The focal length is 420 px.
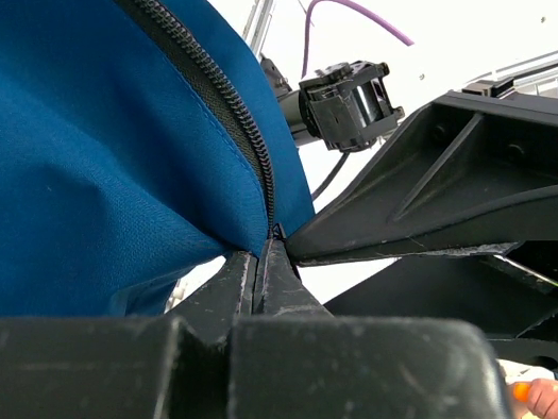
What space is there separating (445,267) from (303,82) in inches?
11.96

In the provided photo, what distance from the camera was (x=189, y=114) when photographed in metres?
0.133

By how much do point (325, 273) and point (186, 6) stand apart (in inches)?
14.09

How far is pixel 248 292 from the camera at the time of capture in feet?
0.313

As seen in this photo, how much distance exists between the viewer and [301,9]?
669mm

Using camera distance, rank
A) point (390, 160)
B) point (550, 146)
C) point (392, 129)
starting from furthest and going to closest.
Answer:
1. point (392, 129)
2. point (390, 160)
3. point (550, 146)

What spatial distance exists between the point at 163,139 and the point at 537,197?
0.369ft

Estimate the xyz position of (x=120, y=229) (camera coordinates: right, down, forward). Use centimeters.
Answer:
(-5.2, 0.6, 13.7)

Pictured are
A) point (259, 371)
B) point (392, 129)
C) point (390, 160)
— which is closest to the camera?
point (259, 371)

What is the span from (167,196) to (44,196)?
0.130 ft

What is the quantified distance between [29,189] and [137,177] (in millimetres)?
34

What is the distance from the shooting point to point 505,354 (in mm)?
140

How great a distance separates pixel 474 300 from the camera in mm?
143

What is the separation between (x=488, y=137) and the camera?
138 millimetres

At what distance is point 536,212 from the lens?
0.109 m

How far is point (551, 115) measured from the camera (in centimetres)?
12.5

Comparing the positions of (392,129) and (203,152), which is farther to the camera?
(392,129)

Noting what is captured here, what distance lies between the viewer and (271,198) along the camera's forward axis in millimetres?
149

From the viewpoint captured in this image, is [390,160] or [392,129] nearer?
[390,160]

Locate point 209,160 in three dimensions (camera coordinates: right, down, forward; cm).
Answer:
(-2.3, -1.6, 13.6)

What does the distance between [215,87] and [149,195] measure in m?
0.044

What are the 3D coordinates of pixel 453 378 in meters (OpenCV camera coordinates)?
(0.013, 0.013, 0.031)

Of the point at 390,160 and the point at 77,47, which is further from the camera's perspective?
the point at 390,160
